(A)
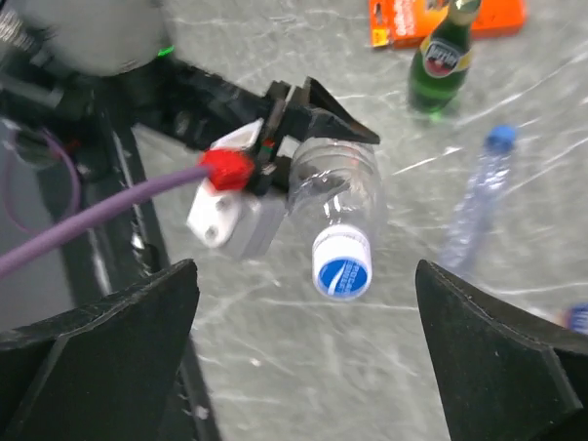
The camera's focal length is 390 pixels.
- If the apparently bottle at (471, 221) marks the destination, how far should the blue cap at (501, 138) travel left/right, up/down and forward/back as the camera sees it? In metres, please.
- Left 0.032 m; down 0.105 m; forward 0.018 m
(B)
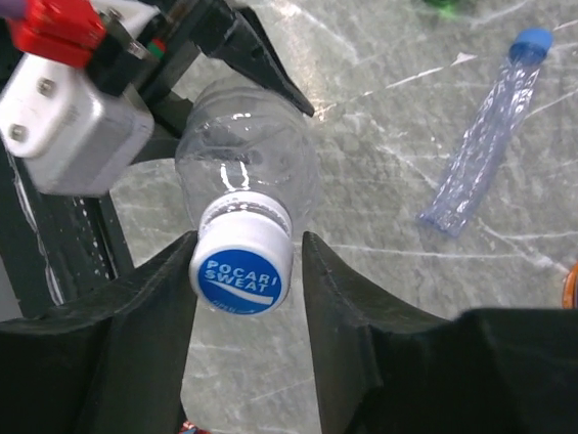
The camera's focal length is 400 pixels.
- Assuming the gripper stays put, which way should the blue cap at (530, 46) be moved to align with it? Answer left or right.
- Left
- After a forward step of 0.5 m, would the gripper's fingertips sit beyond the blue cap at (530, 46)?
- Yes
